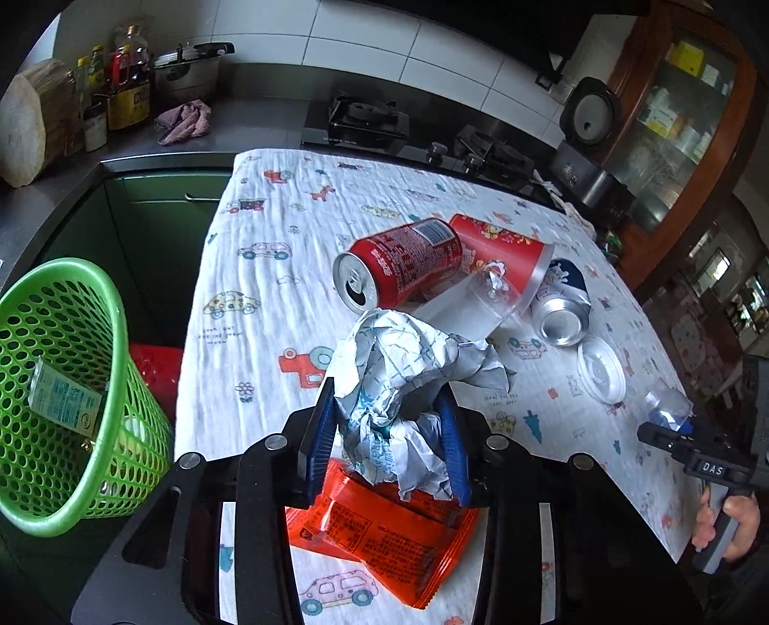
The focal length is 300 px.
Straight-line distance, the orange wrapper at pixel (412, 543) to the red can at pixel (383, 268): eighteen centimetres.
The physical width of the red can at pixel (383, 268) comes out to six centimetres.
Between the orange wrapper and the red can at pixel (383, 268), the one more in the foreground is the orange wrapper.
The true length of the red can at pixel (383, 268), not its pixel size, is twelve centimetres.
